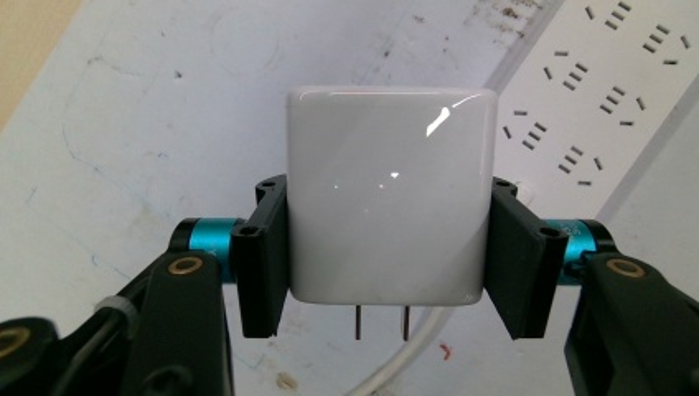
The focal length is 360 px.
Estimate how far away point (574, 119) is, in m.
0.21
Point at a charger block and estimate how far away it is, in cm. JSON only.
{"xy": [391, 144], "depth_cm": 8.7}
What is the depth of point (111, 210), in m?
0.26
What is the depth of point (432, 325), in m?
0.24
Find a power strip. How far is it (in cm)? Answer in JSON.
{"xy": [605, 75], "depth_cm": 20.7}
